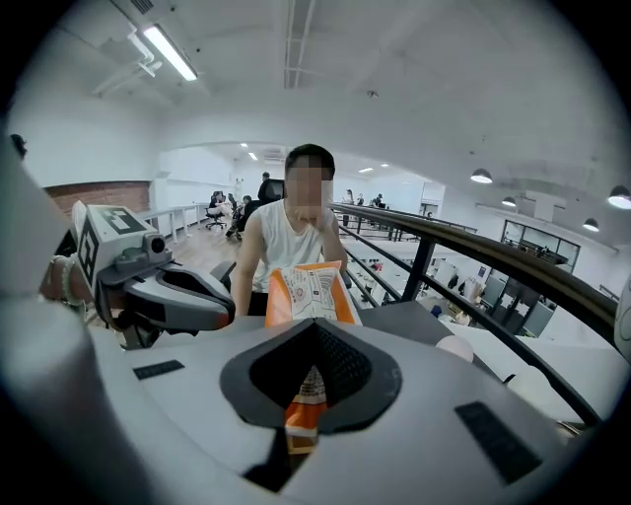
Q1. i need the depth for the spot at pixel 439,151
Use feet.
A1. approx. 9.0 ft

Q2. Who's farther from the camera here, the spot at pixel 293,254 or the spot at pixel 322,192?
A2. the spot at pixel 293,254

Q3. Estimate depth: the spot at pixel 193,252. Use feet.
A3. approx. 8.0 ft

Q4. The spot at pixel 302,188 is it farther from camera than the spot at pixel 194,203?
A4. no

